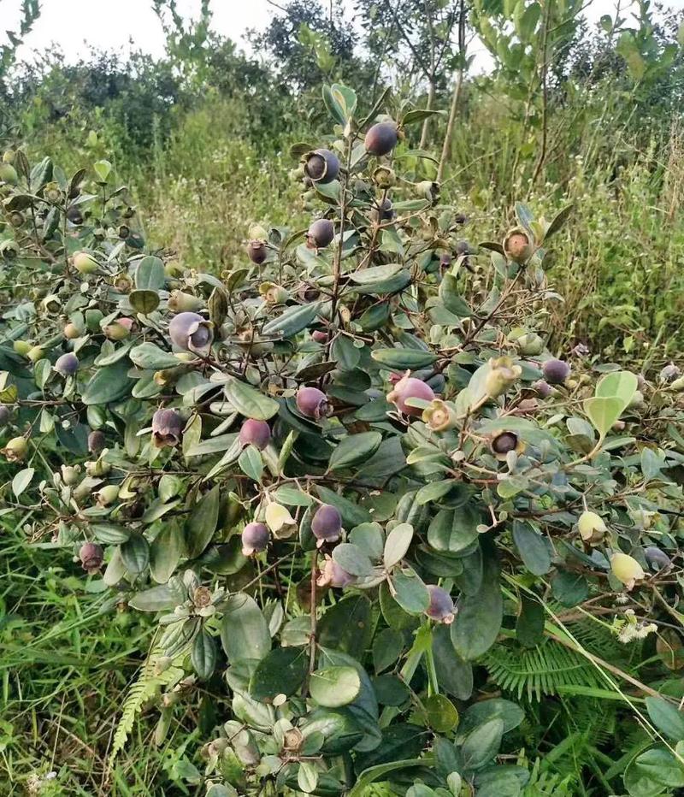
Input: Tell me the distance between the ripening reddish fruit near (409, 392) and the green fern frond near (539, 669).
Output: 8.4 inches.
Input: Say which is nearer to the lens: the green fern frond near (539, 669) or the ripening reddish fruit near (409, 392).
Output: The ripening reddish fruit.
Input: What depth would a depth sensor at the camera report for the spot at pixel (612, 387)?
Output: 12.6 inches.
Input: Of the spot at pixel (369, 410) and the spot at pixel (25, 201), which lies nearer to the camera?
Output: The spot at pixel (369, 410).
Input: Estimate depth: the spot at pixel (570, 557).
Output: 15.0 inches.
